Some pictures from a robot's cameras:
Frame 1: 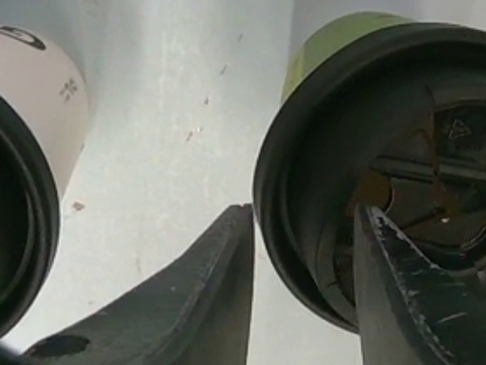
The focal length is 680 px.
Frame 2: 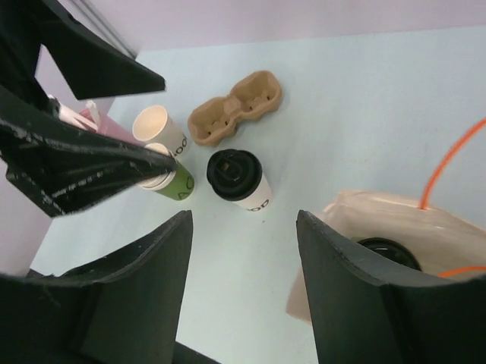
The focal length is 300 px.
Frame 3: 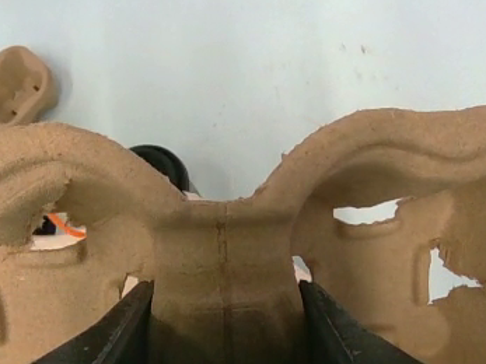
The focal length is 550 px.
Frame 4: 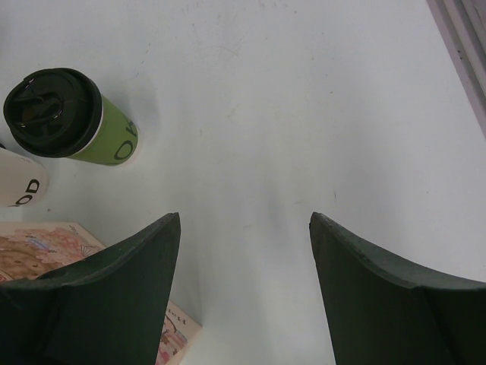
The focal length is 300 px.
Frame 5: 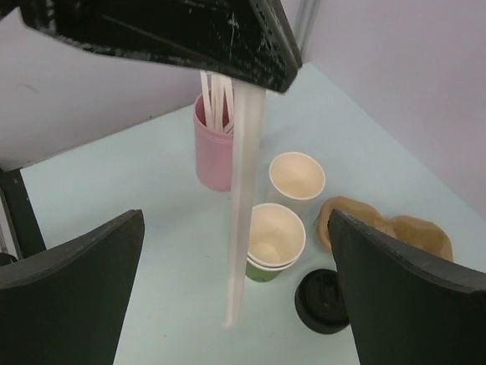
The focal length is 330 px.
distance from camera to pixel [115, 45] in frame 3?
Roughly 73.0 cm from the viewpoint.
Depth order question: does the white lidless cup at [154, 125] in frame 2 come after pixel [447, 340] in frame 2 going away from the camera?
yes
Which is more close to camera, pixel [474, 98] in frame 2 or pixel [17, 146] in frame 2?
I'd say pixel [17, 146] in frame 2.
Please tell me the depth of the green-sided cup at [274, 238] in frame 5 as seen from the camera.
I'd say 50.5 cm.
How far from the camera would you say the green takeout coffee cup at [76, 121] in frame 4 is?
That's 26.4 cm.
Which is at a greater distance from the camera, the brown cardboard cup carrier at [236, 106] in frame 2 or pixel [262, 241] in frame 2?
The brown cardboard cup carrier at [236, 106] in frame 2 is the farther one.
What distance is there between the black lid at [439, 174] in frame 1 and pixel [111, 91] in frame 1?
My estimate is 15.8 cm.
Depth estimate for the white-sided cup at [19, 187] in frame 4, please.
It's 35.1 cm away.
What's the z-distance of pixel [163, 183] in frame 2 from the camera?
I'd say 53.8 cm.
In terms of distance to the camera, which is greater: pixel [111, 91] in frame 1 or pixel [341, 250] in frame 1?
Farther: pixel [111, 91] in frame 1
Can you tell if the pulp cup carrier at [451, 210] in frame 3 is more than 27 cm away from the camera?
no
